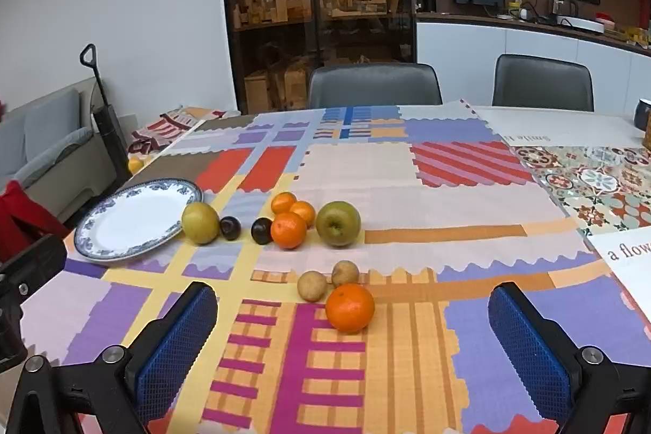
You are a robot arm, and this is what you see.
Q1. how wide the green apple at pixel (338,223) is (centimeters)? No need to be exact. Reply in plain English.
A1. Side to side, the width of the green apple at pixel (338,223) is about 5 centimeters.

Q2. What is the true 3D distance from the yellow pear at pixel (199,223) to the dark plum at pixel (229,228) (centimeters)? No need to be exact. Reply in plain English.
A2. The actual distance between the yellow pear at pixel (199,223) and the dark plum at pixel (229,228) is close to 4 centimeters.

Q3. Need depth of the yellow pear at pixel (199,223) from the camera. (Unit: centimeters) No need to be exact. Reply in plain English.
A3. Along the camera's viewing axis, the yellow pear at pixel (199,223) is 35 centimeters out.

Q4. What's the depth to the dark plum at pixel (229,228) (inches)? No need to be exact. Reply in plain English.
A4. In this image, the depth of the dark plum at pixel (229,228) is roughly 14 inches.

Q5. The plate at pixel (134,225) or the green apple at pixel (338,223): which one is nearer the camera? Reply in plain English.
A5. Of the plate at pixel (134,225) and the green apple at pixel (338,223), the lower depth value goes to the green apple.

